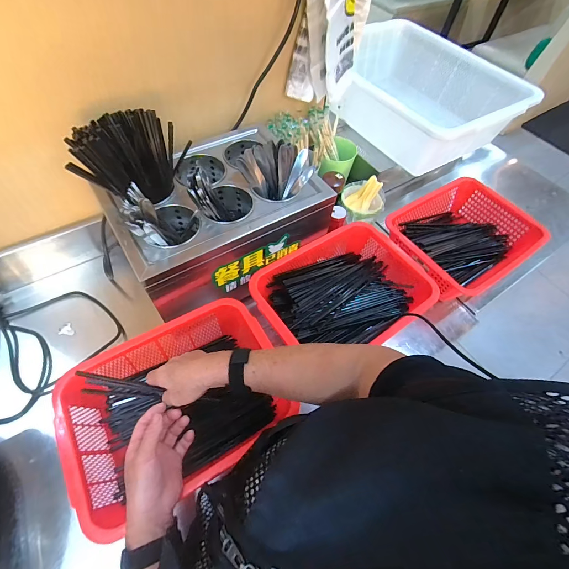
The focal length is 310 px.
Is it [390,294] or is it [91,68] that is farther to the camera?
[390,294]

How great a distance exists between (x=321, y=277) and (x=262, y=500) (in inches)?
19.73

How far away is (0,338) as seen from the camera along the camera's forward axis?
25.78 inches

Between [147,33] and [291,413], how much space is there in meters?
0.684

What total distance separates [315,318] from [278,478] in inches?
16.39

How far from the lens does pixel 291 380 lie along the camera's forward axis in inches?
16.01

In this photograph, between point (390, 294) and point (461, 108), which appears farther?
point (461, 108)

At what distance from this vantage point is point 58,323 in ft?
2.155

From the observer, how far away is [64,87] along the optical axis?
0.523m

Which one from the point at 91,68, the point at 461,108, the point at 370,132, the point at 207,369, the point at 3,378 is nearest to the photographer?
the point at 207,369

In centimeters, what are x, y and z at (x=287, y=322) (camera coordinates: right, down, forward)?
(0.6, 8.0, 64.6)

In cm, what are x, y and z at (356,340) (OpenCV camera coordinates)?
(15.1, 11.7, 65.2)

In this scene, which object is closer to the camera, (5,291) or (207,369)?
(207,369)

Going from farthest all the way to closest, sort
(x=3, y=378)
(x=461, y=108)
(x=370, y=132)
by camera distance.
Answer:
(x=461, y=108), (x=370, y=132), (x=3, y=378)

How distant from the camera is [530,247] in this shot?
2.520 feet

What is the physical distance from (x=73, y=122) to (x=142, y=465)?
585 mm

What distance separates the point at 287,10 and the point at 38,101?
49.0cm

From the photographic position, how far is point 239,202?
2.128 ft

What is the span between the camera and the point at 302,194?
616 mm

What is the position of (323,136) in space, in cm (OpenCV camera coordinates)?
(10.2, -38.4, 80.6)

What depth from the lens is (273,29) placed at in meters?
0.632

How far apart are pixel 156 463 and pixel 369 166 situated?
2.724ft

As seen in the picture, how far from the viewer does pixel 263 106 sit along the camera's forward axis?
760 millimetres
